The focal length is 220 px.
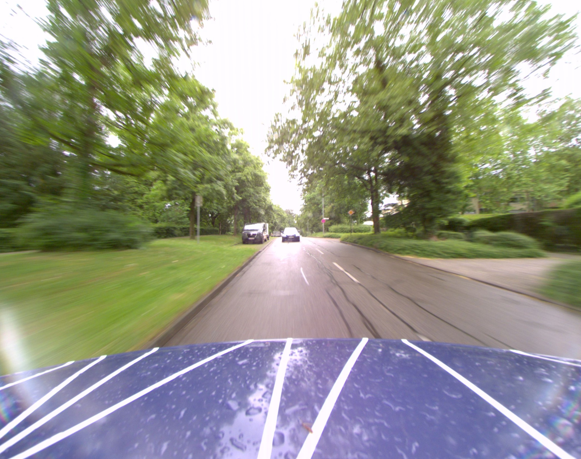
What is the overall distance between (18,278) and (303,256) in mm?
9463

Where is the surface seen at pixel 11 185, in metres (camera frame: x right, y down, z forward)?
(-14.44, -2.28, 11.54)

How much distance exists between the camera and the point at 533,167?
32403mm

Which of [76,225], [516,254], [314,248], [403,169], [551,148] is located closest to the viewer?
[76,225]

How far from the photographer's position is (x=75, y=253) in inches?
262

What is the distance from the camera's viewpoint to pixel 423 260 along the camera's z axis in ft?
34.4

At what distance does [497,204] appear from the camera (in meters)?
32.8

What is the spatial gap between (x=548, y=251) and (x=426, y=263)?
7.47 m

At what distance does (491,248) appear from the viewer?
34.5 ft

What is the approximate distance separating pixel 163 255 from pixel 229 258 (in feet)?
8.33

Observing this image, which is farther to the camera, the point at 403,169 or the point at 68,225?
the point at 403,169

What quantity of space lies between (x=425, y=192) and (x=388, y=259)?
5.10 meters

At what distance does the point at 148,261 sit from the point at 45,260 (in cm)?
239

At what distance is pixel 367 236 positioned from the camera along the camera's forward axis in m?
18.1

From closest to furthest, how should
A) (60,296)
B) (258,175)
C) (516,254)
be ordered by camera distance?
(60,296) → (516,254) → (258,175)

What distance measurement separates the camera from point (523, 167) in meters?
29.5

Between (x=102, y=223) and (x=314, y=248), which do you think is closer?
(x=102, y=223)

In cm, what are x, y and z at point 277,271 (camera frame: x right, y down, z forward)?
(-47, 152, 811)

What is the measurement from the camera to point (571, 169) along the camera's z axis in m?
29.4

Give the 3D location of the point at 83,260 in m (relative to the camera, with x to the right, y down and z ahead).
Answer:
(-5.81, 0.86, 6.27)

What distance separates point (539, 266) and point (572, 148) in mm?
35675

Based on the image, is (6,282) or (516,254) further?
(516,254)

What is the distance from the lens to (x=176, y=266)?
7190mm
